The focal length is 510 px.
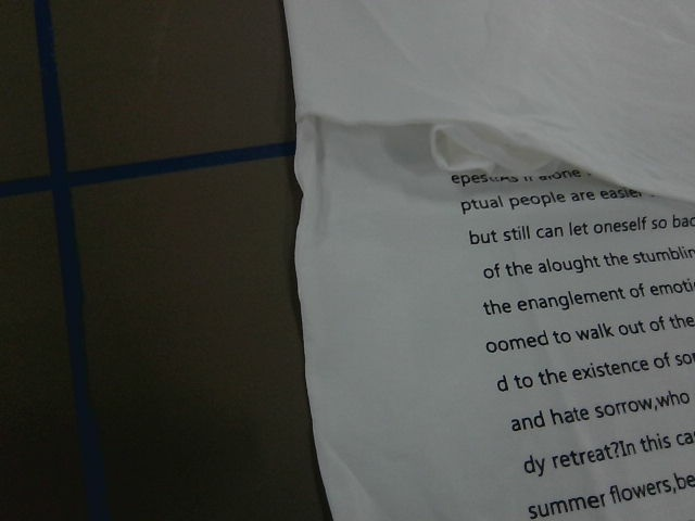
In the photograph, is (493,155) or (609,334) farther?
(493,155)

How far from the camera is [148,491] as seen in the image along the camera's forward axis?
246 millimetres

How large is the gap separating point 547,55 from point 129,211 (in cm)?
31.0

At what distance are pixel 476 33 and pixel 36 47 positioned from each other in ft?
0.973

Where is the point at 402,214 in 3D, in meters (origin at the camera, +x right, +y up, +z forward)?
(0.034, 0.030, 0.312)

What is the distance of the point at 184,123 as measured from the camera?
317 mm

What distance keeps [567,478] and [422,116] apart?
0.760 ft

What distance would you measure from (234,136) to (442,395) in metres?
0.202

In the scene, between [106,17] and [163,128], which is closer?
[163,128]

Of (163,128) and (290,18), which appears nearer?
(163,128)

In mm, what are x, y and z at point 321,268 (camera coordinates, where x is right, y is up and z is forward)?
(-15, -3, 294)

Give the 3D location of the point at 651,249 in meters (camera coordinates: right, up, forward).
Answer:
(0.200, 0.010, 0.333)

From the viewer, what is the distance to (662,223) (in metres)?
0.341

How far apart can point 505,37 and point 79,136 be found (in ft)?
0.978

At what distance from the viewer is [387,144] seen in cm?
32.3

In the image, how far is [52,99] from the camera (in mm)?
309

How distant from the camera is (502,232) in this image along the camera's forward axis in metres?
0.319

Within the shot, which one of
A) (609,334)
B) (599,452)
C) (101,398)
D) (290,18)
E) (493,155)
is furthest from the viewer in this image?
(290,18)

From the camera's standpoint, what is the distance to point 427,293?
0.299 metres

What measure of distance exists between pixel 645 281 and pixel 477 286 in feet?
0.376

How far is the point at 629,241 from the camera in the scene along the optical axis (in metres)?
0.333

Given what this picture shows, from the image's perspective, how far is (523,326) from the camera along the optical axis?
30.1 cm

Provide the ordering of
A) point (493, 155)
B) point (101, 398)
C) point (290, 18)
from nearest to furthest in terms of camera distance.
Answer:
point (101, 398) < point (493, 155) < point (290, 18)
